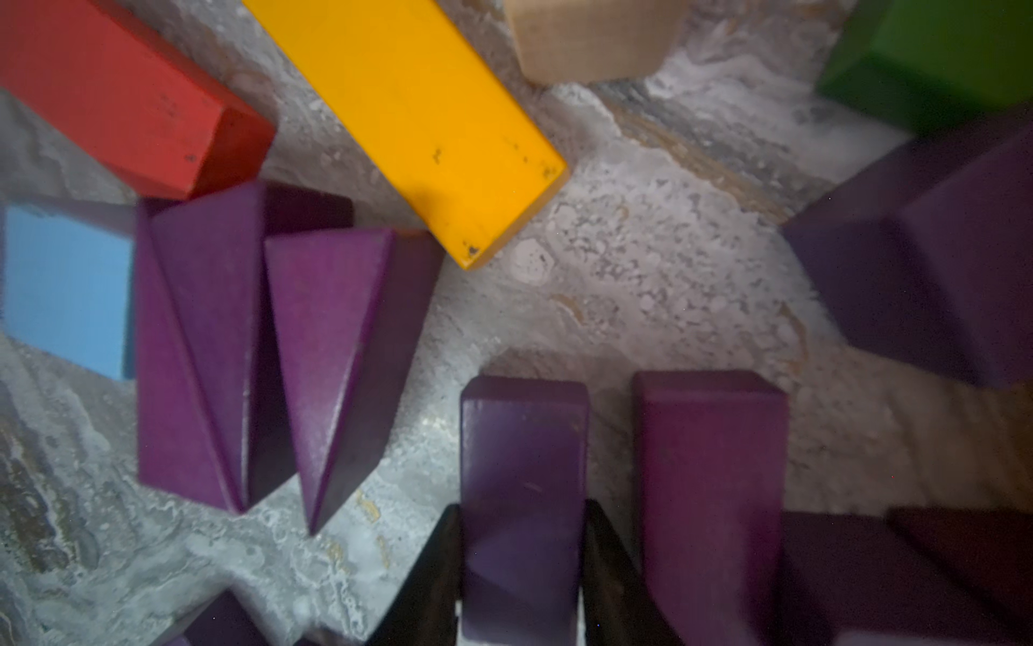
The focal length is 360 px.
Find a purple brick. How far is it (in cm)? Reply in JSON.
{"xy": [525, 418], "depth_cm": 8.0}
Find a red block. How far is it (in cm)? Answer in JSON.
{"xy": [91, 68], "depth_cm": 8.2}
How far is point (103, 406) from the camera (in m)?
0.117
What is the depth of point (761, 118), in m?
0.078
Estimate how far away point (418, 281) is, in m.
0.082
